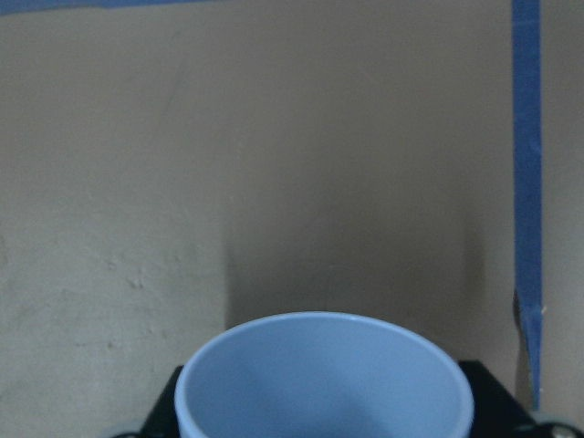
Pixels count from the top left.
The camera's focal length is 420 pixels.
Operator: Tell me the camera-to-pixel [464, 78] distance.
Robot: 0.148 m
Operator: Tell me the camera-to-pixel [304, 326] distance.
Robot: 0.151 m
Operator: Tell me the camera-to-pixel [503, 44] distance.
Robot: 0.147 m
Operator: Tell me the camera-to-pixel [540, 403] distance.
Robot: 0.162 m
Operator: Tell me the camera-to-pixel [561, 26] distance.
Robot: 0.146 m
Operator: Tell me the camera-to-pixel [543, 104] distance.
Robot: 0.149 m
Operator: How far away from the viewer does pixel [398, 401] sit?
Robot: 0.144 m
